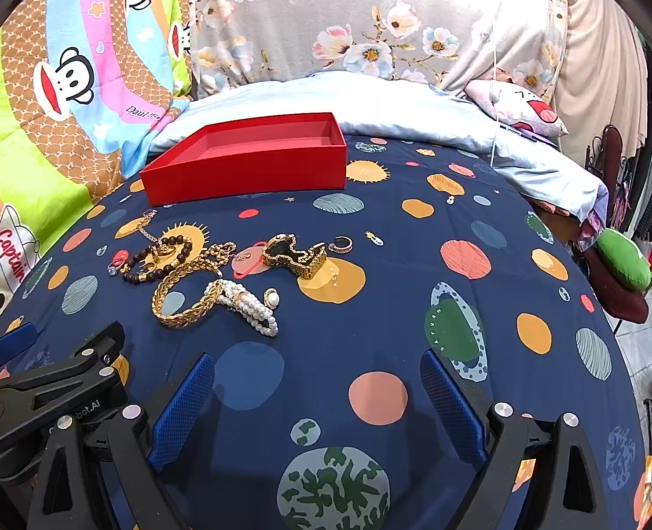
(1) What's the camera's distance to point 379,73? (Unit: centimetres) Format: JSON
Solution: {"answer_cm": 100.7}
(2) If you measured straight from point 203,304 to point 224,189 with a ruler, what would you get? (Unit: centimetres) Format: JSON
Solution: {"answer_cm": 16.9}
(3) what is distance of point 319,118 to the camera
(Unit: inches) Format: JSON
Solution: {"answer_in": 17.4}
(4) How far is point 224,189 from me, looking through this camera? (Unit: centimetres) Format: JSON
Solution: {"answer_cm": 28.1}
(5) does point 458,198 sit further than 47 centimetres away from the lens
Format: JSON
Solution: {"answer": false}
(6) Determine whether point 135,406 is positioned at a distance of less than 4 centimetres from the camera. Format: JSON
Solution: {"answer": false}
